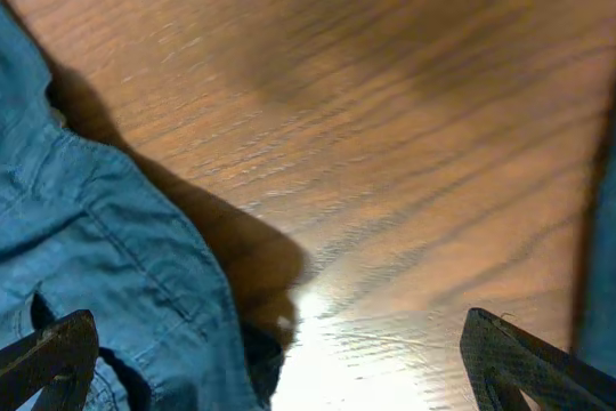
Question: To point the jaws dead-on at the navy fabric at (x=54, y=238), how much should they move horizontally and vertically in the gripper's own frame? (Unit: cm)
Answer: left by 12.0 cm; down by 2.8 cm

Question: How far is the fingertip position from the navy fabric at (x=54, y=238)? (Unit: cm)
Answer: 15.8 cm

